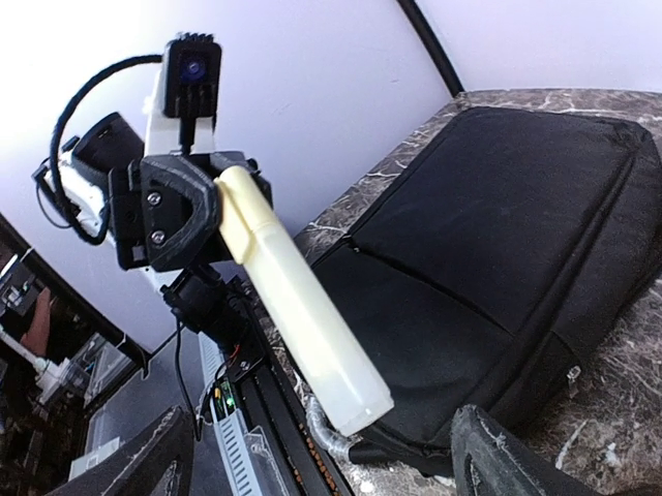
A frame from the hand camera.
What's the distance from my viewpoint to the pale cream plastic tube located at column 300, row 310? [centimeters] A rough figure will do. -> 11 cm.
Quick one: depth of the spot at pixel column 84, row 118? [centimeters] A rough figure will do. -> 54 cm.
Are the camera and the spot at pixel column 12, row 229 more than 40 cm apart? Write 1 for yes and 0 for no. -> 1
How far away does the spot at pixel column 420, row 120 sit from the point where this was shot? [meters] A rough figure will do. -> 0.83 m.
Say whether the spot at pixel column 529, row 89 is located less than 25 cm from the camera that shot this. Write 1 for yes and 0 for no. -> 0
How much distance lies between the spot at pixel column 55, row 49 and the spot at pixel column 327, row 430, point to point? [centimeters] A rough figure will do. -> 78 cm.
